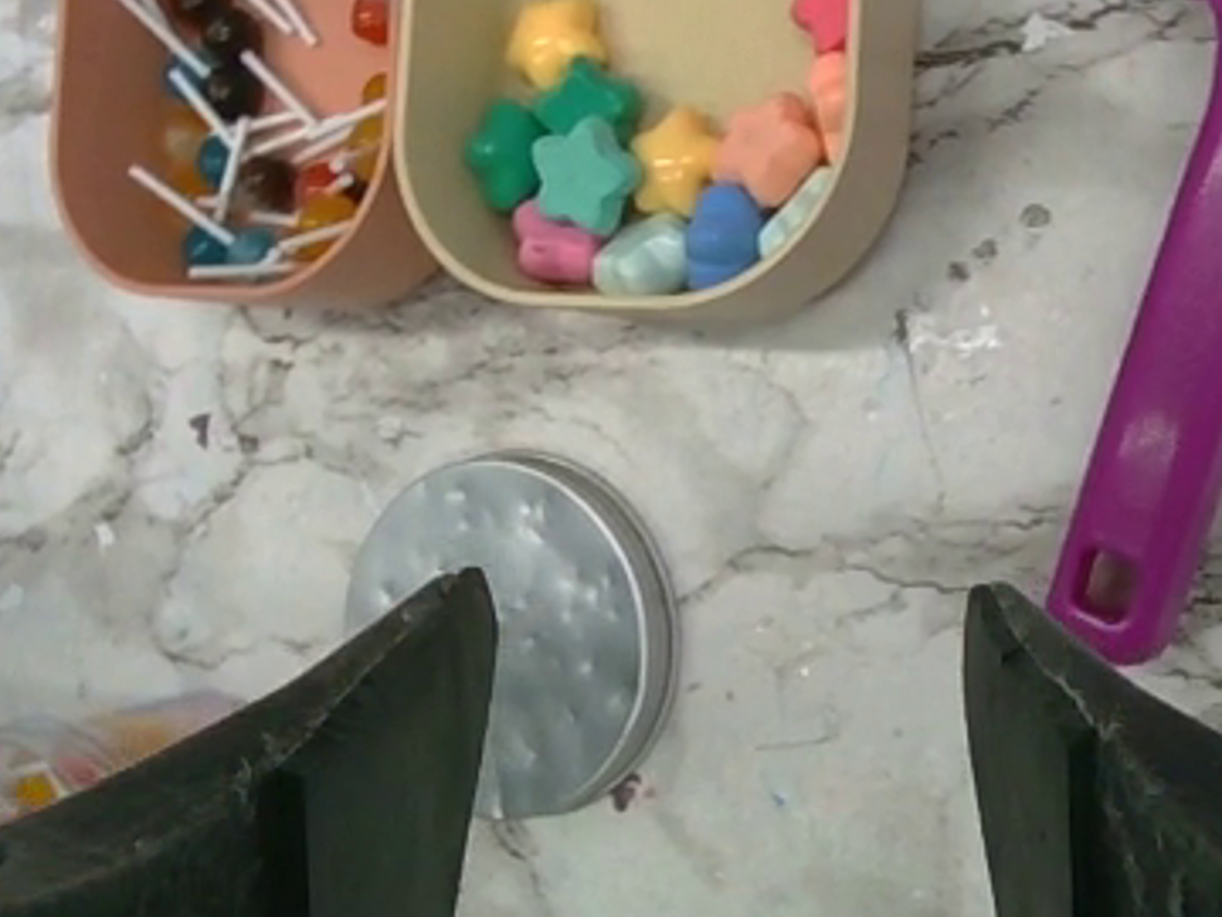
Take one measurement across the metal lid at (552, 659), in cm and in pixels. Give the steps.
True size ≈ 8.2 cm
Endpoints: (426, 476), (628, 769)
Size in the image = √((628 - 426)² + (769 - 476)²) = 356 px
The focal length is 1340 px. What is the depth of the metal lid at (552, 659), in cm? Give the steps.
Depth = focal length × true size / size in the image = 1340 × 8.2 / 356 = 30.9 cm
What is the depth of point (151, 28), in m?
0.331
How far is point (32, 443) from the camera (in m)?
0.377
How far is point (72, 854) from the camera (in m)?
0.075
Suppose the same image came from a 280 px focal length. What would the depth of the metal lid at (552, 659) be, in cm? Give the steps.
Depth = focal length × true size / size in the image = 280 × 8.2 / 356 = 6.4 cm
